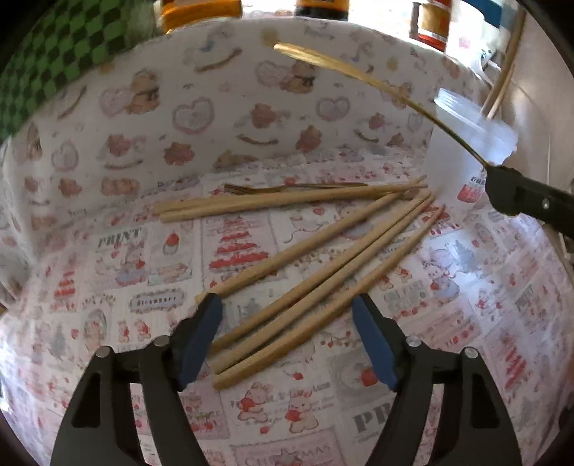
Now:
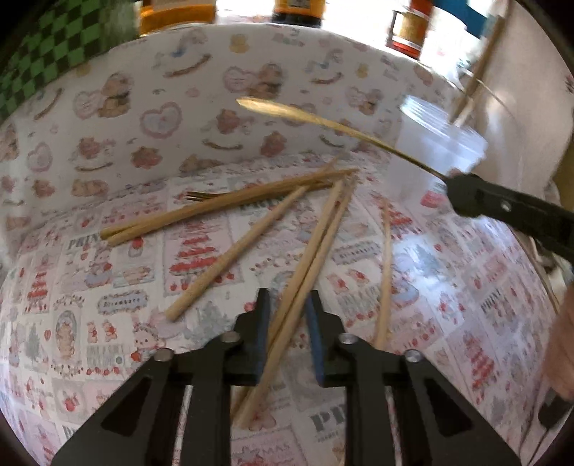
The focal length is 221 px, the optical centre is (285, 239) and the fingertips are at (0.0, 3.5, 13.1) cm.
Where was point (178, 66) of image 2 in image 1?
[208, 61]
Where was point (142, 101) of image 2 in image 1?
[173, 97]
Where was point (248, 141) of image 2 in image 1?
[284, 136]
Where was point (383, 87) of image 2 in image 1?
[413, 80]
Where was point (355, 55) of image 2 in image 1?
[385, 48]
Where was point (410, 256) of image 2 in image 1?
[450, 252]
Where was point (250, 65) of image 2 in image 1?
[283, 59]
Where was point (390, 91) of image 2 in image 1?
[421, 84]
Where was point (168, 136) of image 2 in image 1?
[201, 132]
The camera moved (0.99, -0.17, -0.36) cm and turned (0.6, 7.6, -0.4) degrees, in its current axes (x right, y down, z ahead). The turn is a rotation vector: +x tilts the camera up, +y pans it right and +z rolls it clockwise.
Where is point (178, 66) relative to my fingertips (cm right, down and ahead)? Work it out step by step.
In image 1: (208, 61)
Lens distortion: too large to triangulate
Estimated depth: about 11.7 cm
Right of the camera: about -8.4 cm
Down from the camera: about -13.5 cm
From the fingertips = (right, down, depth) - fingertips = (-8.4, -13.5, 11.7) - (0.0, 3.5, 13.1) = (-8.4, -17.0, -1.4) cm
Would closing now pinch that exact spot? no
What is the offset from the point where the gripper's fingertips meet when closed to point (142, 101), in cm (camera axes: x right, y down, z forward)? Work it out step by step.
In image 1: (173, 97)
Lens distortion: too large to triangulate
Estimated depth: about 12.3 cm
Right of the camera: about -11.5 cm
Down from the camera: about -11.0 cm
From the fingertips = (right, down, depth) - fingertips = (-11.5, -11.0, 12.3) - (0.0, 3.5, 13.1) = (-11.5, -14.5, -0.8) cm
Would closing now pinch that exact spot? no
